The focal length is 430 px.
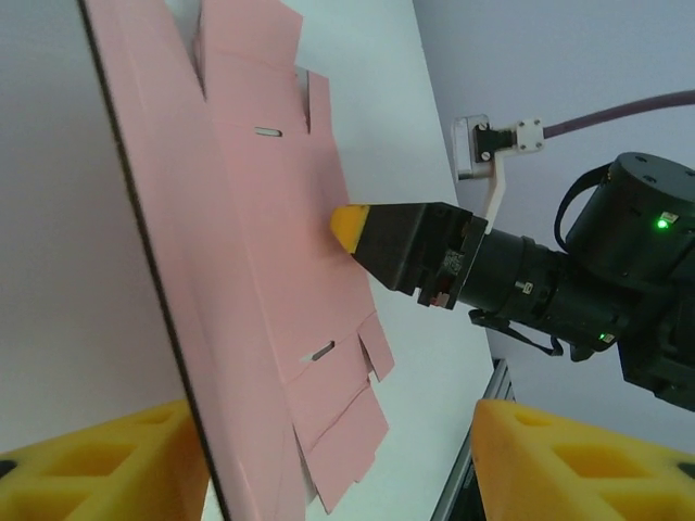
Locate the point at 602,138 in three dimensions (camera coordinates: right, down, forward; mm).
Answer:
(377, -178, 616)

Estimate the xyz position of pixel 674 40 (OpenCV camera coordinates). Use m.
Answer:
(0.435, -0.289, 0.555)

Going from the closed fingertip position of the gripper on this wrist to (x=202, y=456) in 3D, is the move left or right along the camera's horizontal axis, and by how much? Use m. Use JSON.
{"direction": "left", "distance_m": 0.030}

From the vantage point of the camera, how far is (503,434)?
7.8 centimetres

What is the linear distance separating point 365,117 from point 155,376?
1.061ft

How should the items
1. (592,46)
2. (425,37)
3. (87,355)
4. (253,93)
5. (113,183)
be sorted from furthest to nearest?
1. (425,37)
2. (592,46)
3. (253,93)
4. (113,183)
5. (87,355)

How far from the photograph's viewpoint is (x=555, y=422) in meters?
0.078

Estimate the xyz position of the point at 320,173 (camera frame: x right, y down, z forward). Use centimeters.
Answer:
(-1.8, -6.7, 32.7)

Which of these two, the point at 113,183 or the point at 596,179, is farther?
the point at 596,179

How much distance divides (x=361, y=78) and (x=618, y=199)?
0.921ft

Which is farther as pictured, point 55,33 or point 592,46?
point 592,46

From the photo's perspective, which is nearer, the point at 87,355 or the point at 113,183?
the point at 87,355

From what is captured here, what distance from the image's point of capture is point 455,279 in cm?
26.4

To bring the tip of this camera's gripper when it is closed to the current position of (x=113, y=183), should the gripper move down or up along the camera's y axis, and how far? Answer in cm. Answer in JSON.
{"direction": "up", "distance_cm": 6.7}

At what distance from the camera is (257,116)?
0.892ft

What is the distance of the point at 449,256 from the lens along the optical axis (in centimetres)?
26.4

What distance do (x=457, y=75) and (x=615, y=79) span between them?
8.92 inches

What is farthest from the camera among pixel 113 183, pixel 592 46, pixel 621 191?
pixel 592 46

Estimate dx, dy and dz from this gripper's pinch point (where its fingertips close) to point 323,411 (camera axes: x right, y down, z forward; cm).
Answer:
(-1.5, 6.3, 18.2)

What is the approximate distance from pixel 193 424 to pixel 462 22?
0.760m

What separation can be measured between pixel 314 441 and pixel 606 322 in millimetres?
191

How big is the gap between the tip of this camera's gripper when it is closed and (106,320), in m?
0.123

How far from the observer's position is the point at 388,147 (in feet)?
1.513

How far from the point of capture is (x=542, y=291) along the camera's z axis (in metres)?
0.262

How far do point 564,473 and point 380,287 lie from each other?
1.044ft

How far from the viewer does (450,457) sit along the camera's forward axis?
0.453m

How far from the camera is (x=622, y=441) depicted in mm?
71
